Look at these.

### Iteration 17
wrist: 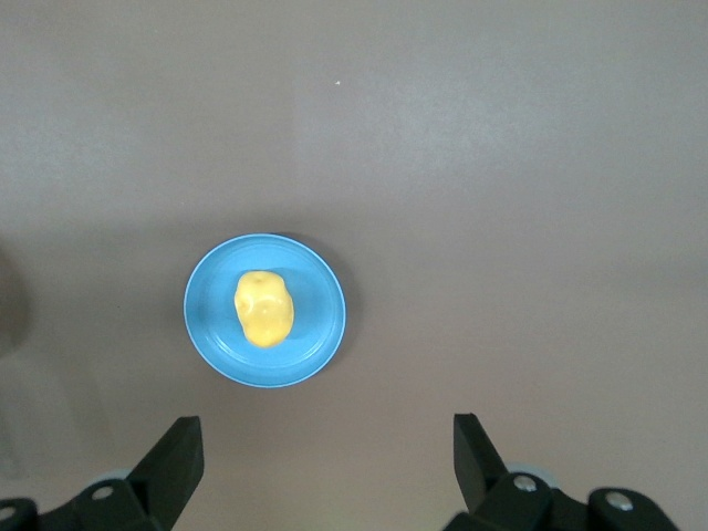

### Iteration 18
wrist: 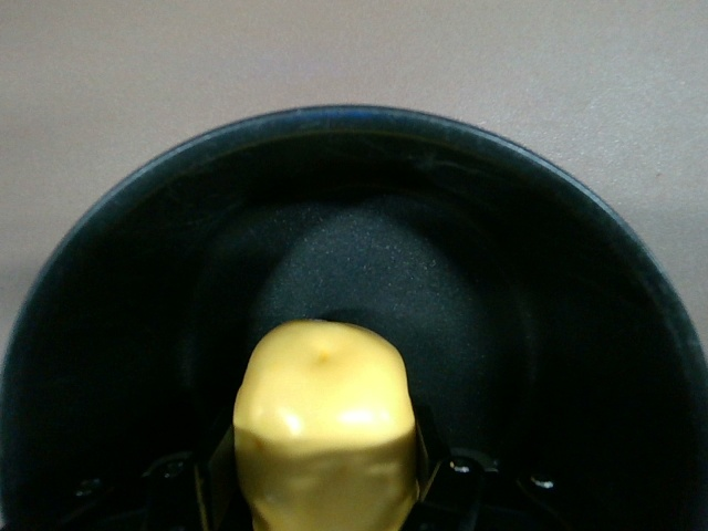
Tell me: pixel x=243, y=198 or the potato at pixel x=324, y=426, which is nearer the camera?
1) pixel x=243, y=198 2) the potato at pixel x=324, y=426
2) the potato at pixel x=324, y=426
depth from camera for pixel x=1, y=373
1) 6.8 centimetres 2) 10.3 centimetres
2) 10.3 centimetres
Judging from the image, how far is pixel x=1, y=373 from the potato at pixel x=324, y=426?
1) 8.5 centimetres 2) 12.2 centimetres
1) 8.5 centimetres
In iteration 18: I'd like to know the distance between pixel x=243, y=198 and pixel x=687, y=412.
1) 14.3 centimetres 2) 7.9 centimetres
1) 14.3 centimetres
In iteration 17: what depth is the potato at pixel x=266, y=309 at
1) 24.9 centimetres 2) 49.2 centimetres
2) 49.2 centimetres
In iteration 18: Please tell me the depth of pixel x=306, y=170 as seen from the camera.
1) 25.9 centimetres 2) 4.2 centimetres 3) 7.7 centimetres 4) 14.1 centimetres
4) 14.1 centimetres
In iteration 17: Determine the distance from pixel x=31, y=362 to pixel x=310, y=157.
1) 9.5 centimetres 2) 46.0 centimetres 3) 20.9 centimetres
2) 46.0 centimetres
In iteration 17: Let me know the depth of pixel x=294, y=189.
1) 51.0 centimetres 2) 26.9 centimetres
1) 51.0 centimetres
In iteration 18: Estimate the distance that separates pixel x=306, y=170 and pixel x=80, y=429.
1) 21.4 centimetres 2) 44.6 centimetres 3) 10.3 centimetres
3) 10.3 centimetres
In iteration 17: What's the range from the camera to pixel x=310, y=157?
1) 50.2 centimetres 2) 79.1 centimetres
1) 50.2 centimetres
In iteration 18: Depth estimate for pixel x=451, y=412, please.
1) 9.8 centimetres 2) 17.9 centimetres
2) 17.9 centimetres
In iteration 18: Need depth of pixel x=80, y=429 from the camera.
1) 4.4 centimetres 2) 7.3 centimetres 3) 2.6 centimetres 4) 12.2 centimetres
4) 12.2 centimetres
